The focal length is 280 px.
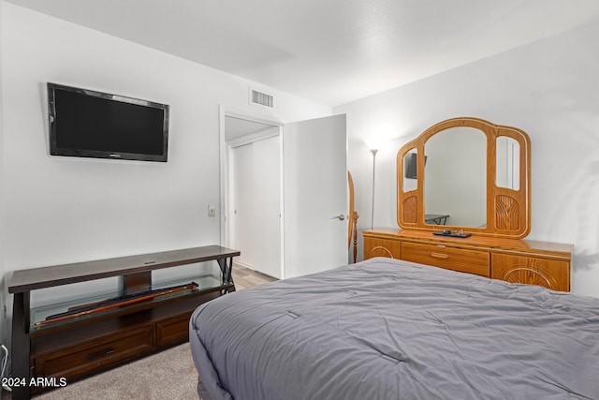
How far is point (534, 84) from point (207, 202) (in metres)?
3.28

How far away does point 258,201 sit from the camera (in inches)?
183

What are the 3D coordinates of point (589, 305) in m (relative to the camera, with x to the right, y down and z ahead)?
(1.30, 0.47, 1.27)

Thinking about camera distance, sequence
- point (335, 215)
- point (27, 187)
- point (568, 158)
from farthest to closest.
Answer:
point (335, 215) > point (568, 158) > point (27, 187)

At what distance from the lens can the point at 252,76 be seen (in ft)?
10.4

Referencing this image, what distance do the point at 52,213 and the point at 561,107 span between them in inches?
165

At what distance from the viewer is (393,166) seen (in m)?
3.62

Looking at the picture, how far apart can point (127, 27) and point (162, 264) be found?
190 centimetres

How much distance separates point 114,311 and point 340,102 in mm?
3652

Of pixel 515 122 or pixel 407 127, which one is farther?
pixel 407 127

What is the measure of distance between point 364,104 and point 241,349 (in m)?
3.60

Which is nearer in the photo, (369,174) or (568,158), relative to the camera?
(568,158)

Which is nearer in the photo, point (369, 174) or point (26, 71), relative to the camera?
point (26, 71)

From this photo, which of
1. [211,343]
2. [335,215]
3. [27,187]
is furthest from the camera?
[335,215]

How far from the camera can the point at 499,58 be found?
8.97 ft

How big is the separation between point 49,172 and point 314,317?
7.34 ft

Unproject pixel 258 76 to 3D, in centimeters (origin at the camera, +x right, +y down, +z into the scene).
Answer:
(-46, -139, 318)

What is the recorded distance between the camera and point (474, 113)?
9.57 ft

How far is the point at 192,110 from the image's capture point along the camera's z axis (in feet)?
9.26

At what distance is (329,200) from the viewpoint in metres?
3.37

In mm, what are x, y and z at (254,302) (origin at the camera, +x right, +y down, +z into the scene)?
(-219, 491, 1358)

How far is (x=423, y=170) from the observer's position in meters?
3.29

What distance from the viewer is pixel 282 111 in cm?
366
